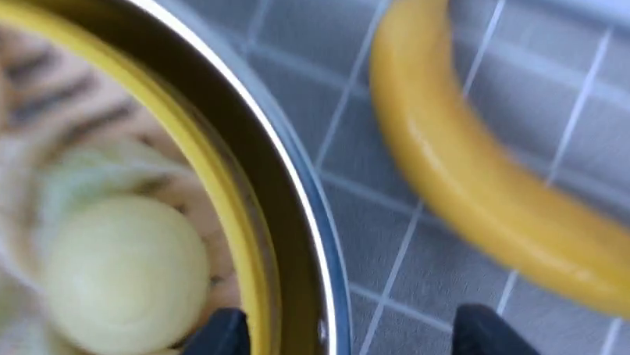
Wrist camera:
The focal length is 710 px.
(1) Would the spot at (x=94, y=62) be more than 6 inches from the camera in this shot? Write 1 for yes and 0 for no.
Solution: 1
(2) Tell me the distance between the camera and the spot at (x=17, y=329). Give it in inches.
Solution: 7.7 inches
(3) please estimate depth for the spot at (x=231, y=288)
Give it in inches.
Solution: 7.9 inches
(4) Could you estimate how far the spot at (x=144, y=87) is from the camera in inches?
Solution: 7.5 inches
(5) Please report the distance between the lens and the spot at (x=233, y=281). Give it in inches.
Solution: 7.9 inches
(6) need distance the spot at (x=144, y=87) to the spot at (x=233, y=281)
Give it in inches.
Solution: 2.3 inches
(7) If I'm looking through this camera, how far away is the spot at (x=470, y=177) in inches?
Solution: 9.7 inches
